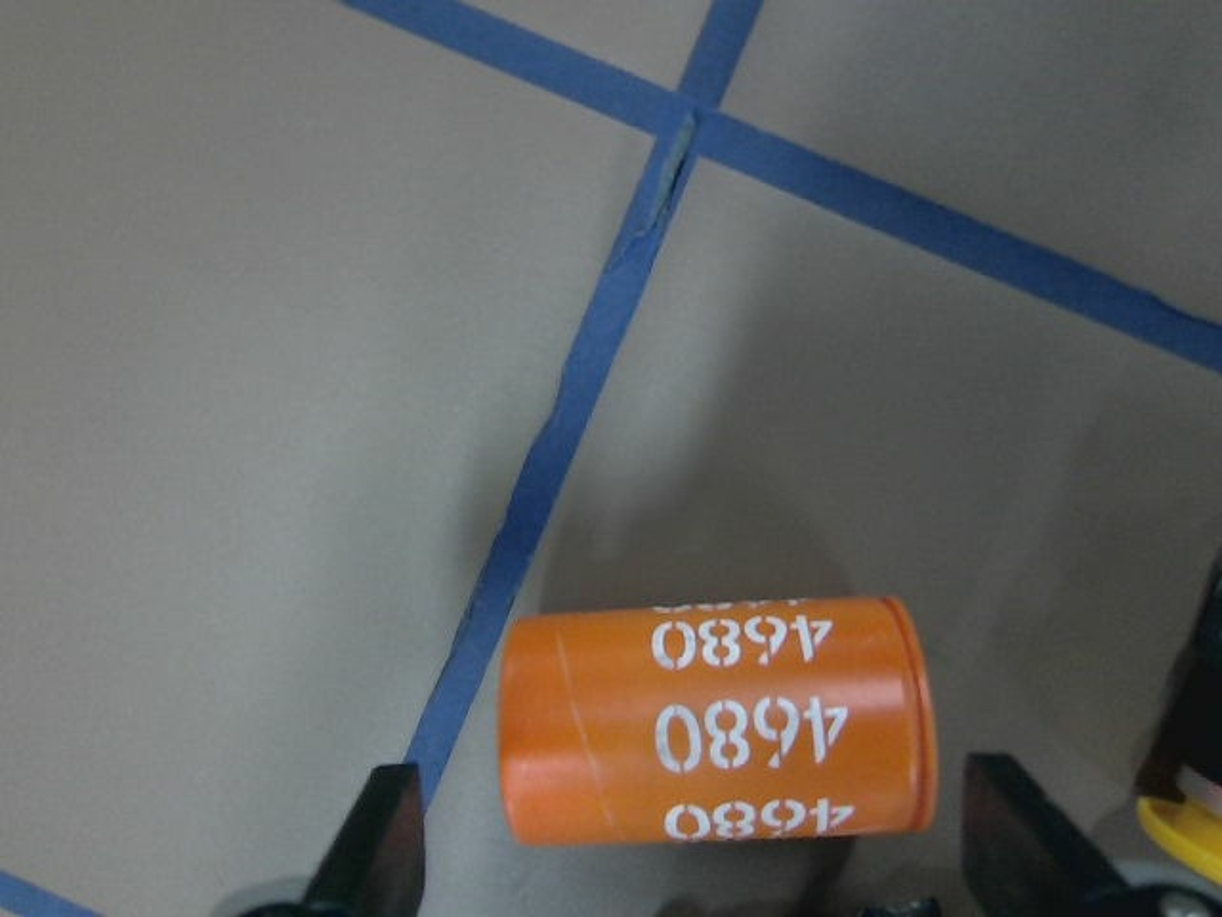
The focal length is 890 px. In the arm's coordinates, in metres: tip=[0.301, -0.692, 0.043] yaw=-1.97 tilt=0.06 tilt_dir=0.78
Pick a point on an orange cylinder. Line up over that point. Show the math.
Orange cylinder: at (715, 725)
Where the gripper would land: (684, 774)
Gap right in the picture ≈ 0.006 m
Gap up in the picture ≈ 0.008 m
Picture right, in the arm's axes = (cos(yaw), sin(yaw)) = (cos(-1.97), sin(-1.97)) = (-0.389, -0.921)
Picture up, in the arm's axes = (-sin(yaw), cos(yaw)) = (0.921, -0.389)
Move = gap right × picture right + gap up × picture up = 0.006 × (-0.389, -0.921) + 0.008 × (0.921, -0.389) = (0.005, -0.009) m
Target = tip + move = (0.301, -0.692) + (0.005, -0.009) = (0.306, -0.701) m
Length of the move = √(0.005² + (-0.009)²) = 0.010 m
Lined up before moving (within 0.02 m)? 0.010 < 0.02, so yes
